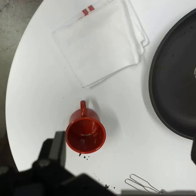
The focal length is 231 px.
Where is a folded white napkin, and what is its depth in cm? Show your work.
Pixel: (100, 47)
Edge pixels: (64, 58), (139, 21)
Size in the image = √((139 - 64)² + (58 - 21)²) = 84 px
True size ≈ 18.0 cm
Distance from the camera = focal length · true size / size in the image = 231 · 18.0 / 84 = 49.5 cm
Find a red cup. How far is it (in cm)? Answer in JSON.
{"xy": [86, 135], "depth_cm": 58.6}
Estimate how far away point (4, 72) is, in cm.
124.9
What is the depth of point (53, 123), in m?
0.592
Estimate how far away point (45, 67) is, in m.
0.542
